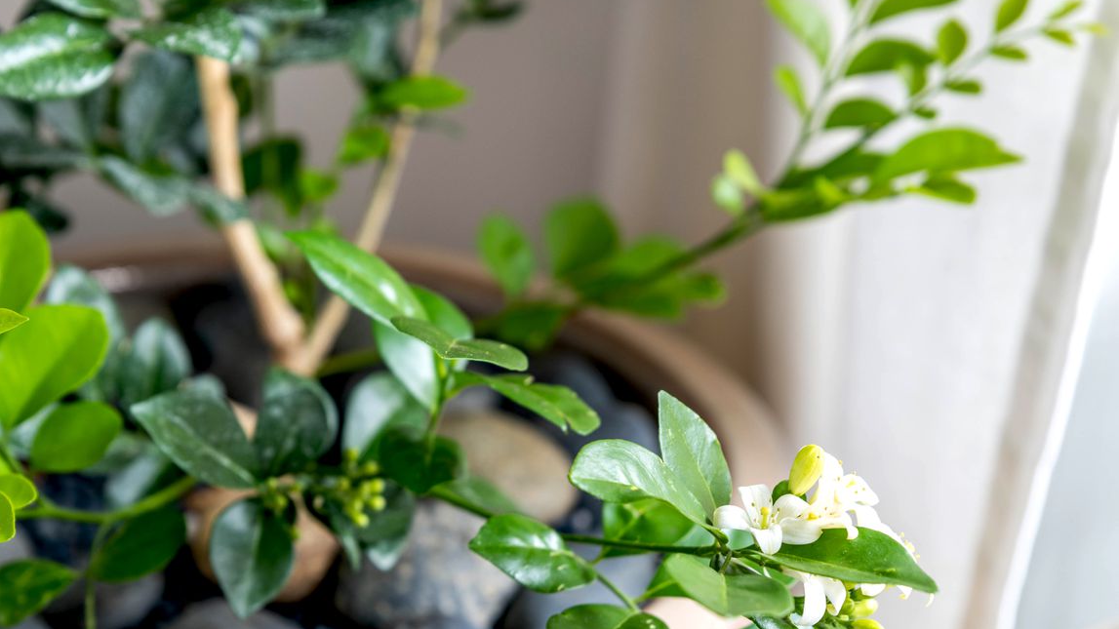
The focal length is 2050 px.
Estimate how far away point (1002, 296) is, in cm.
60.1
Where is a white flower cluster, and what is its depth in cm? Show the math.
Location: (809, 520)
Edges: (765, 484), (902, 598)
Apparent span = √((902 - 765)² + (598 - 484)²) = 178 px
Real span ≈ 3.7 cm
Depth = focal length · real span / apparent span = 2050 · 3.7 / 178 = 42.6 cm
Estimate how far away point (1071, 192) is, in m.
0.561
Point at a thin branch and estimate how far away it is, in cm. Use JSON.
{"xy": [389, 168], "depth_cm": 69.5}
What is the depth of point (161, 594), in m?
0.643
